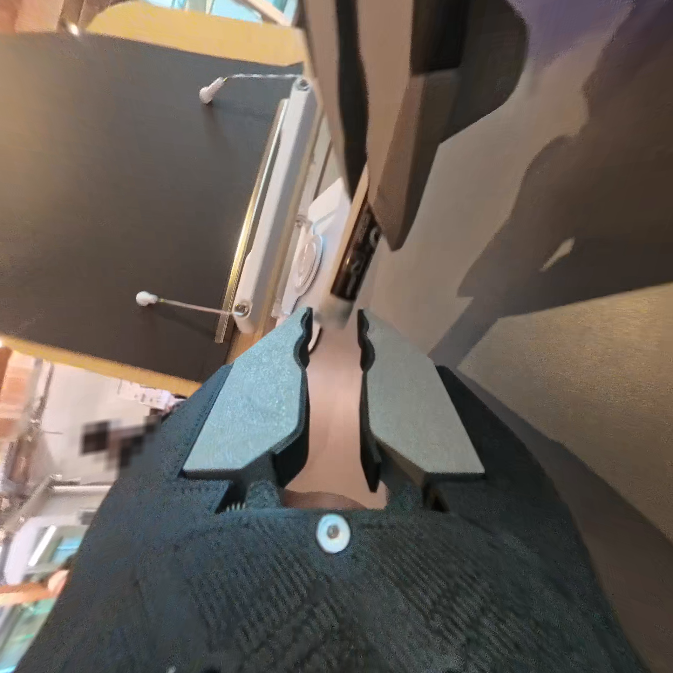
the black screen at (109, 182) observed depth (inches) = 10
the spot at (196, 373) observed depth (inches) = 9
the spot at (23, 185) observed depth (inches) = 10
the spot at (619, 443) observed depth (inches) = 3
the spot at (526, 443) observed depth (inches) = 4
